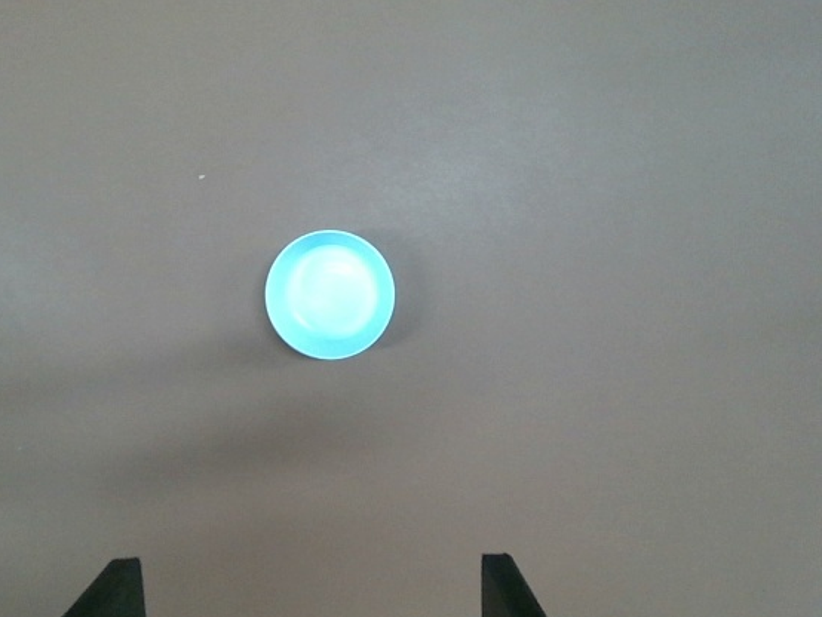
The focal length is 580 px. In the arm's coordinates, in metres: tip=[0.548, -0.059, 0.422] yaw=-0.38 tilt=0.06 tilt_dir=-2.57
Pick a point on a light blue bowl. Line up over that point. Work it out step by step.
Light blue bowl: pixel (328, 288)
Where the gripper would land: (349, 350)
Error right in the picture: about -0.021 m
Error up in the picture: about 0.060 m
Picture right, in the arm's axes = (cos(yaw), sin(yaw)) = (cos(-0.38), sin(-0.38)) = (0.929, -0.371)
Picture up, in the arm's axes = (-sin(yaw), cos(yaw)) = (0.371, 0.929)
Move = error right * picture right + error up * picture up = -0.021 * (0.929, -0.371) + 0.060 * (0.371, 0.929) = (0.003, 0.064) m
New position = tip + move = (0.548, -0.059) + (0.003, 0.064) = (0.551, 0.005) m
Length of the move = sqrt(0.003^2 + 0.064^2) = 0.064 m
Already lined up (within 0.02 m)? 0.064 >= 0.02, so no
